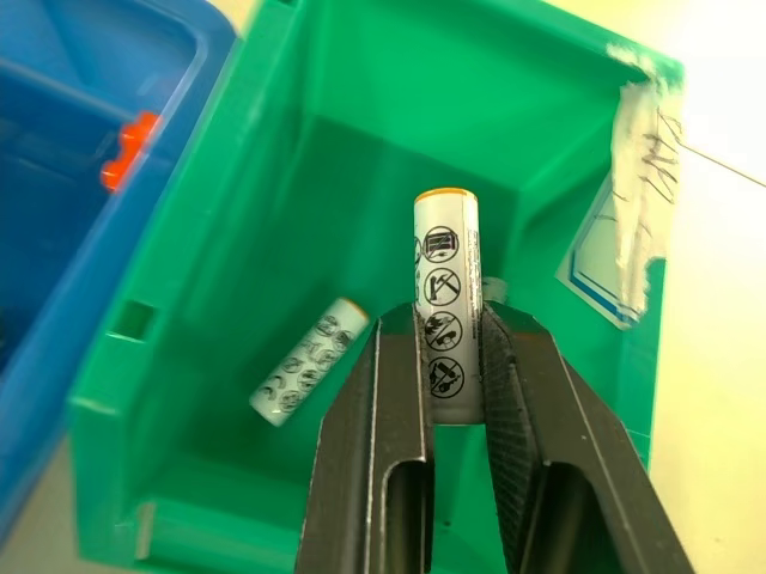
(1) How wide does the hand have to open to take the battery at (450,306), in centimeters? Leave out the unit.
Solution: 1.3
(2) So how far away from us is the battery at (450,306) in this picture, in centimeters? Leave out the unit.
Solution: 9.2
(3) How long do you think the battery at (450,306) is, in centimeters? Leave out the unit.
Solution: 4.8
